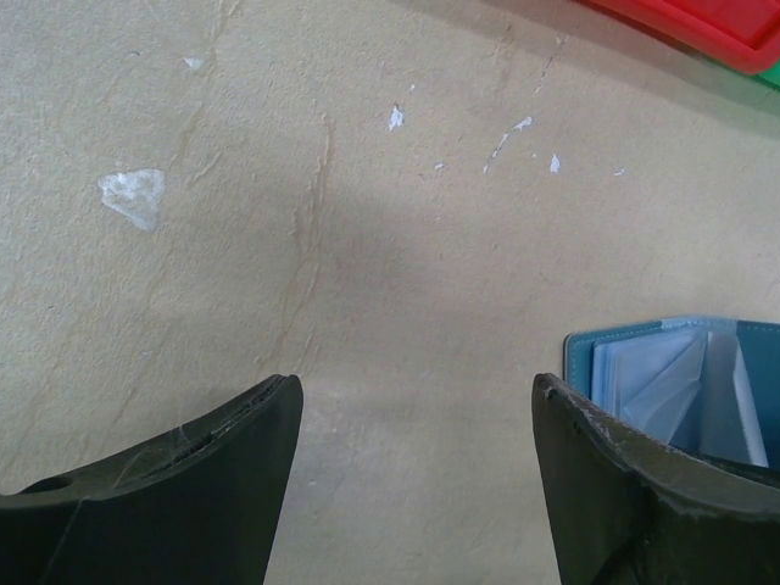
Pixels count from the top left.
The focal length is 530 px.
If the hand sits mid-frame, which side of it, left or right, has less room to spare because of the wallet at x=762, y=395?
right
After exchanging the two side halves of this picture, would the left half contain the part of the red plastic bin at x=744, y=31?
yes
